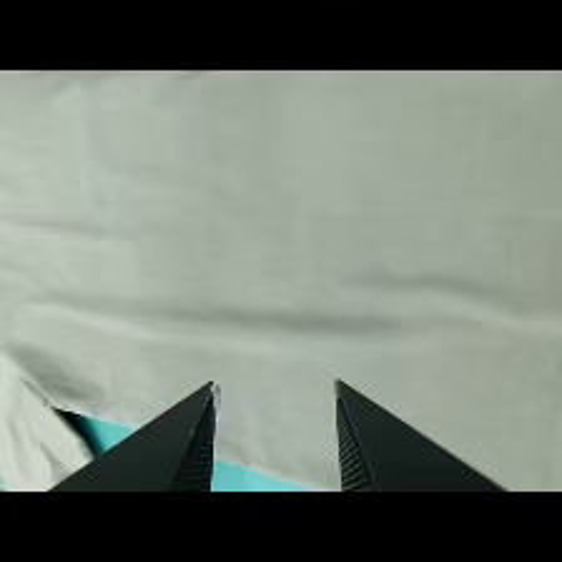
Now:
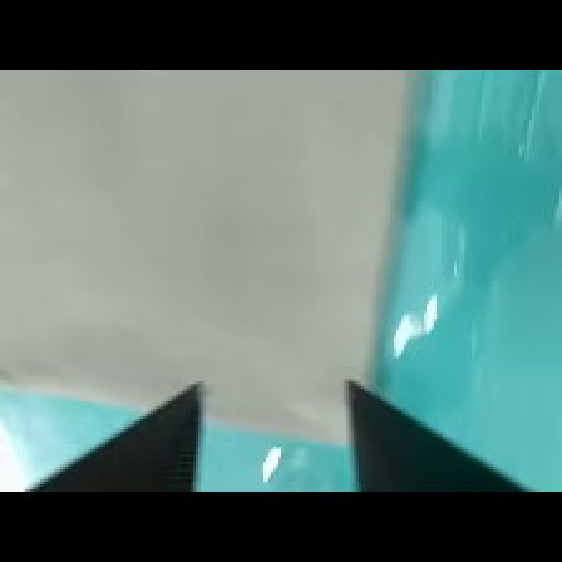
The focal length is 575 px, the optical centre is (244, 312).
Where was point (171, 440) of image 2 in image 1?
on the gripper
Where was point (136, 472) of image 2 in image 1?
on the gripper
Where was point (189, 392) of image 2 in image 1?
on the gripper
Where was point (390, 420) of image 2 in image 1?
on the gripper
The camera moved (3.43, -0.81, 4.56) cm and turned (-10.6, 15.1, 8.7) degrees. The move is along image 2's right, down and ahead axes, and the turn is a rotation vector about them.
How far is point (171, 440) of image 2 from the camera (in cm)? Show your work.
Match in image 1: it moves with the camera, so can't triangulate
Estimated depth ≈ 12.4 cm
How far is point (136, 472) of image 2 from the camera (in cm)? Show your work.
Match in image 1: it moves with the camera, so can't triangulate
Estimated depth ≈ 10.8 cm
